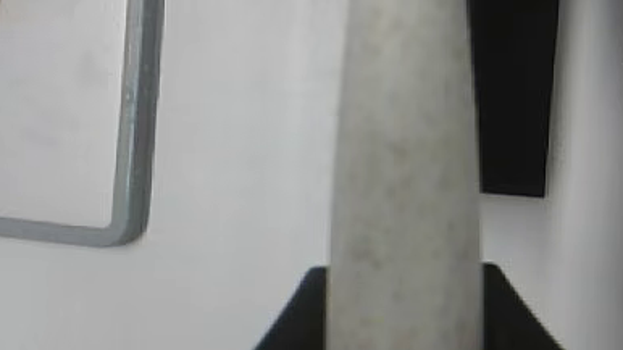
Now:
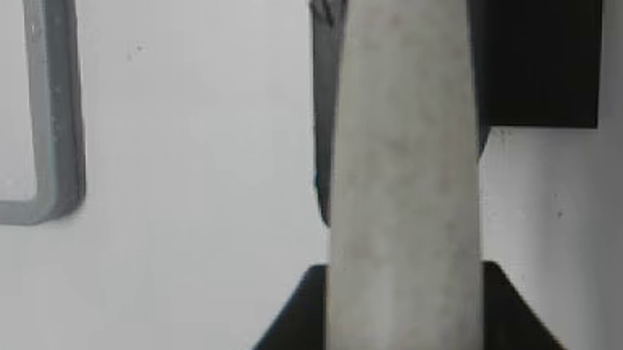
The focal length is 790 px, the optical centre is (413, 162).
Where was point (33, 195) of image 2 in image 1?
[107, 223]
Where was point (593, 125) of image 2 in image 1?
[541, 195]
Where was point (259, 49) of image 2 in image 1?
[295, 124]
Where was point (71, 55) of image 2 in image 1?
[152, 119]
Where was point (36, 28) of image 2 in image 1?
[129, 97]
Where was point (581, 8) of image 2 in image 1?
[534, 110]
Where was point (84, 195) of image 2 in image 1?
[146, 228]
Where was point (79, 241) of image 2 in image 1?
[137, 263]
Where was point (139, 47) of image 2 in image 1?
[204, 117]
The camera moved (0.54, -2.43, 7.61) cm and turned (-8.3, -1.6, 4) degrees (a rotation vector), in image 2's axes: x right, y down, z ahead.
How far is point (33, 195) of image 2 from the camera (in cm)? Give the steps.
Same point in image 1: (107, 223)
Lens distortion: small
With the camera's turn undone = (107, 223) rotated by (8.3, 1.6, -4) degrees = (134, 129)
Disparity in x = 134 − 33 = 101 px
Pixels from centre = 134 − 413 = -279 px
Depth = (focal length × move right − pixels from centre × move ahead) / disparity = (790 × 0.54 − (-279) × 7.61) / 101 = (426.6 − (-2123.19)) / 101 = 2549.79 / 101 = 25.2 cm
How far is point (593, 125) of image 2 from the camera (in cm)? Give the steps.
Same point in image 1: (541, 195)
Lens distortion: small
With the camera's turn undone = (541, 195) rotated by (8.3, 1.6, -4) degrees = (563, 70)
Disparity in y = 70 − 125 = -55 px
Pixels from centre = 70 − 162 = -92 px
Depth = (focal length × move down − pixels from centre × move ahead) / disparity = (790 × (-2.43) − (-92) × 7.61) / (-55) = (-1919.7 − (-700.12)) / (-55) = -1219.58 / (-55) = 22.2 cm
